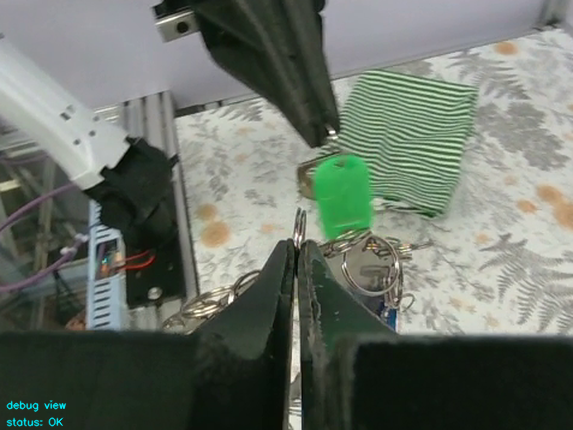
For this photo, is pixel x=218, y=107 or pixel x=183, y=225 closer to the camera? Pixel x=183, y=225.
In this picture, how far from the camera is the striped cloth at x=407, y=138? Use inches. Approximately 26.1 inches.
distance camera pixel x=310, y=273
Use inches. Approximately 4.5 inches.
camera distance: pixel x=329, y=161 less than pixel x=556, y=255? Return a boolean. True
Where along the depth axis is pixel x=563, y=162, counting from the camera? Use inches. Approximately 24.5 inches.
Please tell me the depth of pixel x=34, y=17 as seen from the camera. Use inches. Approximately 26.0 inches.
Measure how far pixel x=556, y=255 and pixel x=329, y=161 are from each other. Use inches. Approximately 19.0 inches.
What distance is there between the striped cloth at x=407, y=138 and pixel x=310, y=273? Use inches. Approximately 23.1 inches.
